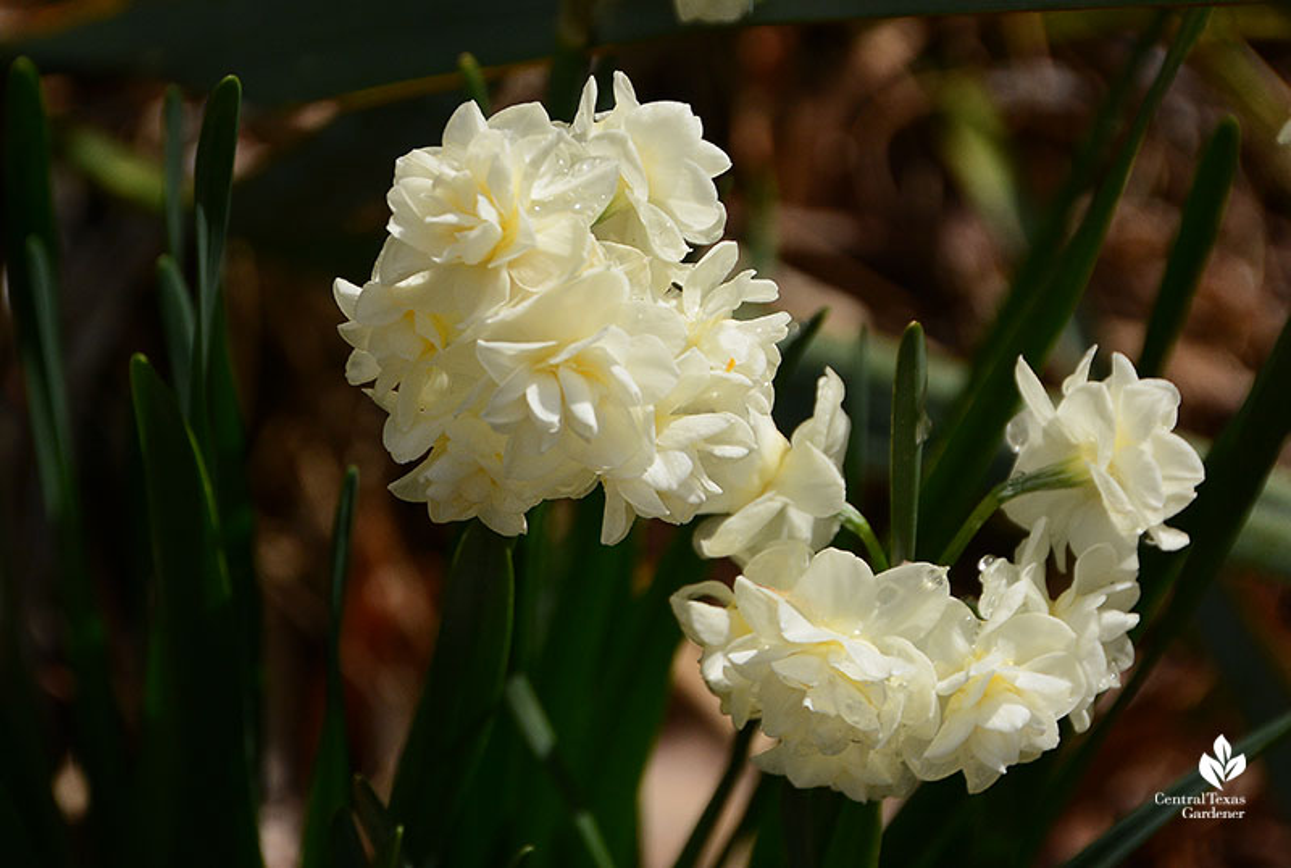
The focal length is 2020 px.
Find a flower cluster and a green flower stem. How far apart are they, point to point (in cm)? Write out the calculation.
Flower cluster: at (935, 651), depth ≈ 30.3 cm
Green flower stem: at (1002, 497), depth ≈ 32.1 cm
Offset in the image plane ≈ 2.6 cm
Depth offset = 32.1 - 30.3 = 1.8 cm
Distance = sqrt(offset in the image plane^2 + depth offset^2) = sqrt(2.6^2 + 1.8^2) = 3.2 cm
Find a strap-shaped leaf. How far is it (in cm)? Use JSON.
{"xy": [221, 381], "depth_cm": 40.2}
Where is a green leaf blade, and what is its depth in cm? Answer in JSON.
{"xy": [1038, 323], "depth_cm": 39.2}
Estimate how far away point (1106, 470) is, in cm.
31.5
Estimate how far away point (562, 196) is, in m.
0.283
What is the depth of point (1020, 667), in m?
0.302
